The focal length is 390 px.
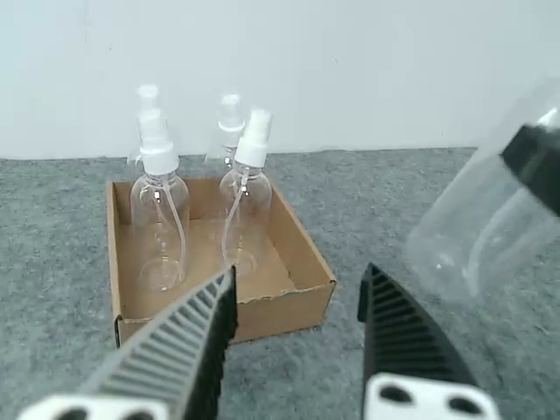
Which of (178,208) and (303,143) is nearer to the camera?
(178,208)

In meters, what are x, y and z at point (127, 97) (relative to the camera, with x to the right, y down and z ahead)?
(-0.196, -0.149, 0.517)

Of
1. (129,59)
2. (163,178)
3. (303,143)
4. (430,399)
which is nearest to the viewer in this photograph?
(430,399)

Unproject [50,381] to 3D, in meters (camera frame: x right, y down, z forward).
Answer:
(-0.161, 0.121, 0.280)

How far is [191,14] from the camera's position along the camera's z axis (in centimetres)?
47.5

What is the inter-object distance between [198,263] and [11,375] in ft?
0.56

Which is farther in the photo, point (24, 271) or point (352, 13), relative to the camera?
point (352, 13)

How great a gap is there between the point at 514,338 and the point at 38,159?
59.7cm

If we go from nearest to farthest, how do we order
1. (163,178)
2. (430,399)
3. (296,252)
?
(430,399) → (163,178) → (296,252)

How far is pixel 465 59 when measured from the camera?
2.014 ft

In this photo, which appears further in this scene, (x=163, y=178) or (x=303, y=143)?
(x=303, y=143)

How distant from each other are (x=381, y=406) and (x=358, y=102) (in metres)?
0.59

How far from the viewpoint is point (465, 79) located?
637mm

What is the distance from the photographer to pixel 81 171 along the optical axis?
0.50m

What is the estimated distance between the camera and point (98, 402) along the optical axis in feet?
0.24

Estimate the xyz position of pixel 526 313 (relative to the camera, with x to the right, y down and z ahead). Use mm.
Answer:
(251, 103, 399)

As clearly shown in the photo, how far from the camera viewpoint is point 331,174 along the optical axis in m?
0.56

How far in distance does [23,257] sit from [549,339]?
509 mm

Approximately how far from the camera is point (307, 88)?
22.86 inches

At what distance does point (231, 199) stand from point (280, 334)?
4.84 inches

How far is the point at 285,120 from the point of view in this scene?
0.60 m

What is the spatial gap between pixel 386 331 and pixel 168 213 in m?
0.26

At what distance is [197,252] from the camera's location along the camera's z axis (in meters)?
0.41
